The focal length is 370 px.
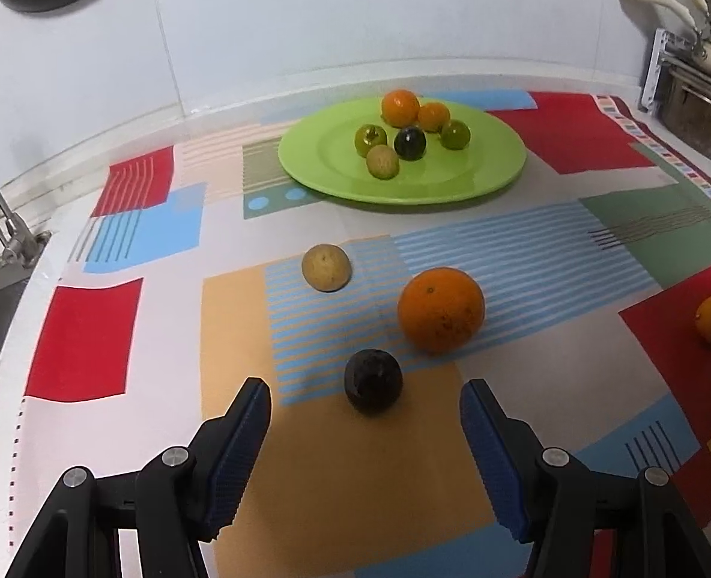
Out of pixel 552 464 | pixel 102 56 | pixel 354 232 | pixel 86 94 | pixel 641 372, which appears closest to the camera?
pixel 552 464

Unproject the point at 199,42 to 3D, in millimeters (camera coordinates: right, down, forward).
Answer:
(-166, -258, 298)

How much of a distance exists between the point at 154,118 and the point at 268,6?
0.578 ft

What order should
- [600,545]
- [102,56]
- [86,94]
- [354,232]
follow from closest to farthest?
1. [600,545]
2. [354,232]
3. [102,56]
4. [86,94]

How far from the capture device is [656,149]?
342 mm

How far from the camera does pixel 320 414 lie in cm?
16.1

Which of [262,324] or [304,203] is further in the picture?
[304,203]

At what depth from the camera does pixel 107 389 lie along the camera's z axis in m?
0.173

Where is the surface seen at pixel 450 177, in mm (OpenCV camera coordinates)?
(75, -88, 276)

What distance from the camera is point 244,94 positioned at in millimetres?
357

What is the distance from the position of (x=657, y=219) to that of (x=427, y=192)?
216 mm

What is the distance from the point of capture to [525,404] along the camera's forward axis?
0.505ft

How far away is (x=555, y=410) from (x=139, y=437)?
8.09 inches

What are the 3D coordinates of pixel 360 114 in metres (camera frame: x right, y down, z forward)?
(0.005, -0.185, 0.360)

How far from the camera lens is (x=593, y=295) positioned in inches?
7.60

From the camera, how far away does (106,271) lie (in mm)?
241

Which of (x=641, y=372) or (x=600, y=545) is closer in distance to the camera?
(x=600, y=545)

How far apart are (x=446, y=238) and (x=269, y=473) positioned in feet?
0.575

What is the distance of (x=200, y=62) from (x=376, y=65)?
19.8cm

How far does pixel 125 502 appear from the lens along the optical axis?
0.062 metres

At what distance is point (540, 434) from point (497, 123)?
0.976ft

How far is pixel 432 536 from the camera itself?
0.391 feet

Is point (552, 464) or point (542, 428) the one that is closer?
point (552, 464)
